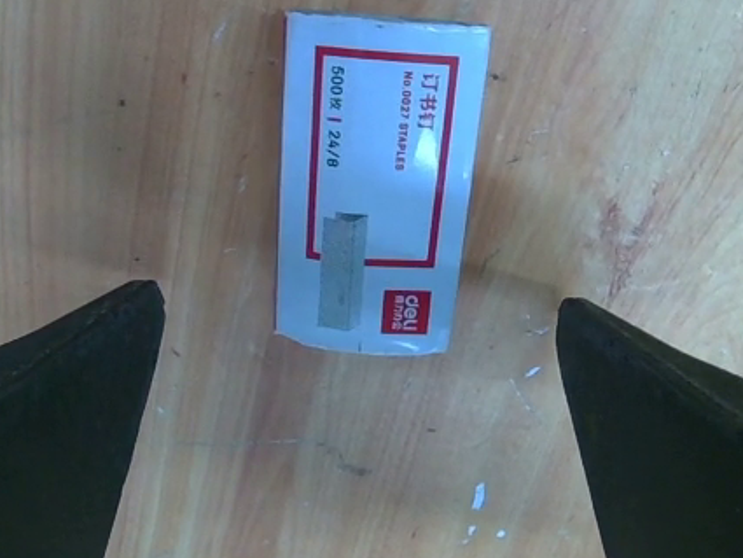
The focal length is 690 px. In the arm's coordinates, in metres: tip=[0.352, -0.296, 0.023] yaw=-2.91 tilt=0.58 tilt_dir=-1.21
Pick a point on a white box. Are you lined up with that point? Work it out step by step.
White box: at (383, 181)
Where the gripper would land: (355, 304)
Gap right in the image ≈ 0.005 m
Gap up in the image ≈ 0.031 m
Image right, in the arm's axes = (cos(yaw), sin(yaw)) = (cos(-2.91), sin(-2.91)) = (-0.973, -0.230)
Image up, in the arm's axes = (-sin(yaw), cos(yaw)) = (0.230, -0.973)
Move = gap right × image right + gap up × image up = 0.005 × (-0.973, -0.230) + 0.031 × (0.230, -0.973) = (0.002, -0.031) m
Target = tip + move = (0.352, -0.296) + (0.002, -0.031) = (0.354, -0.327) m
Length of the move = √(0.002² + (-0.031)²) = 0.031 m
Lined up (within 0.02 m)? 0.031 ≥ 0.02, so no
